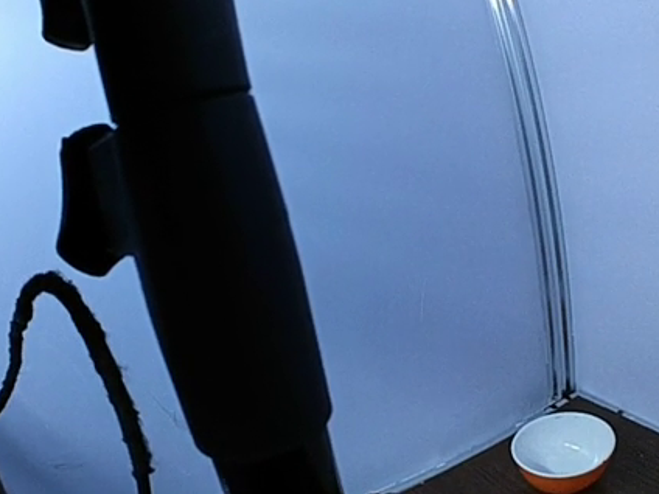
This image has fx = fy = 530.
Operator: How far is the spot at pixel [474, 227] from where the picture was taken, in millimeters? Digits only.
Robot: 658
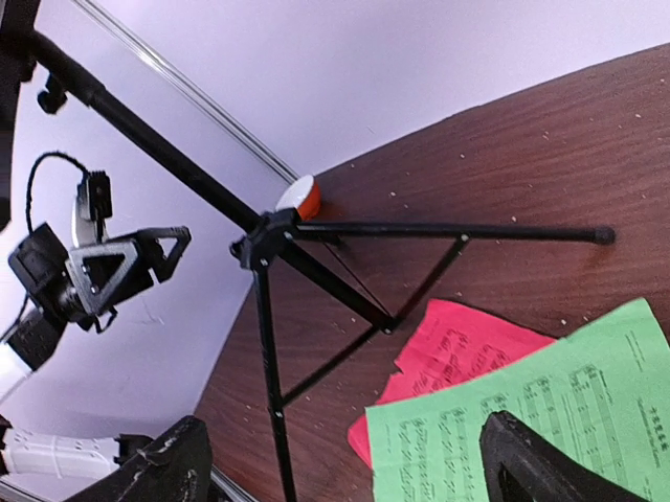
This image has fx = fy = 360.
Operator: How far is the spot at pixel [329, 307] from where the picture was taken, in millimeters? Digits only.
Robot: 543
